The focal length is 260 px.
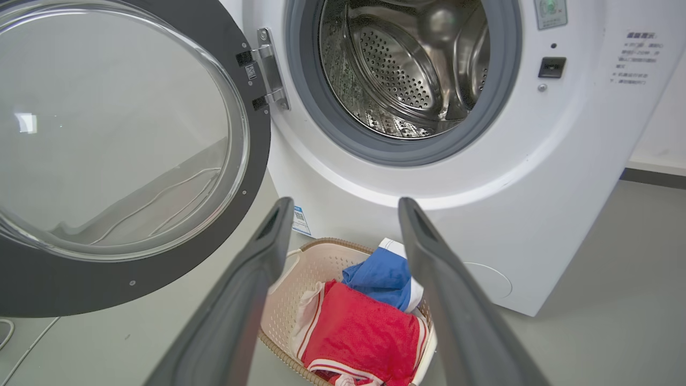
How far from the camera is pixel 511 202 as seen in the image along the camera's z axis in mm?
379

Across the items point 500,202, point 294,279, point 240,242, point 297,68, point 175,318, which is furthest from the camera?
point 240,242

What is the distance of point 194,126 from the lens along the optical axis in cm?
42.7

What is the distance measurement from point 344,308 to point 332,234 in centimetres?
22.1

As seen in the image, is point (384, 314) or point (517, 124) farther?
point (384, 314)

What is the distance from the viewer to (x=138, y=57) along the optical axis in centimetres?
34.5

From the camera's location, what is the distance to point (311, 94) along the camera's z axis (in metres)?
0.469

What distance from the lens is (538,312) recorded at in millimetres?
528

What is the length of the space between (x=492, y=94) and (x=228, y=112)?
394 mm

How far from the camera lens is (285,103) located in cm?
50.8

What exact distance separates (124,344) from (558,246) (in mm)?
909

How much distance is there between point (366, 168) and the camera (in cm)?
50.0

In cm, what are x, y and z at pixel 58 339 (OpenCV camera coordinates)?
(-72.9, 39.0, 64.3)

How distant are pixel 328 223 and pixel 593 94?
51.7cm

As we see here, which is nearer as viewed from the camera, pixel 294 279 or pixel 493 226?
pixel 493 226

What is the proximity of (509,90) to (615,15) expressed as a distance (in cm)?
11.1

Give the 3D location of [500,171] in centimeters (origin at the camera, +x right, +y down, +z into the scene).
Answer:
(22.8, -2.6, 37.4)

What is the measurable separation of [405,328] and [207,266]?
59.5 cm

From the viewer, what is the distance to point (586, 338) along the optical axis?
1.566ft

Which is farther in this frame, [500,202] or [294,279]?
[294,279]

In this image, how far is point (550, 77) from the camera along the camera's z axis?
0.286 m

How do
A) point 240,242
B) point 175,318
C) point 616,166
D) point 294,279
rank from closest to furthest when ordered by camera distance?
point 616,166
point 294,279
point 175,318
point 240,242

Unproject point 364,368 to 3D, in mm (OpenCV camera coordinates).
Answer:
(39, 287, 420)
